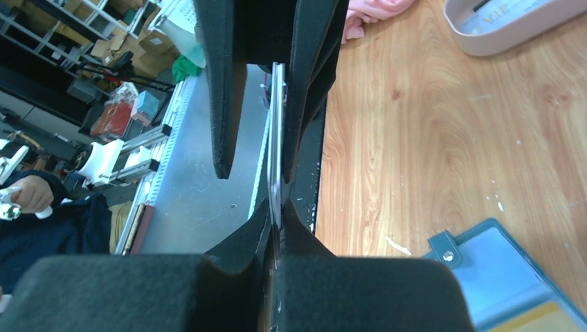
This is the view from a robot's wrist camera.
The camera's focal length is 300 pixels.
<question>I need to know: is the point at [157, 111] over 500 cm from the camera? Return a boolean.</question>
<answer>false</answer>
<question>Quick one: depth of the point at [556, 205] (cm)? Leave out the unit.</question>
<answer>26</answer>
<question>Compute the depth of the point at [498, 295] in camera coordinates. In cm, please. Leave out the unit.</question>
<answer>25</answer>
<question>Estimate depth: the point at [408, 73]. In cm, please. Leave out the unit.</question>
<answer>42</answer>
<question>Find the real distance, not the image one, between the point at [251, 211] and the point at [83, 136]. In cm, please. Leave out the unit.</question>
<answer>371</answer>
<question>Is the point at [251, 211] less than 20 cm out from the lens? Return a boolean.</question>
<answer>false</answer>
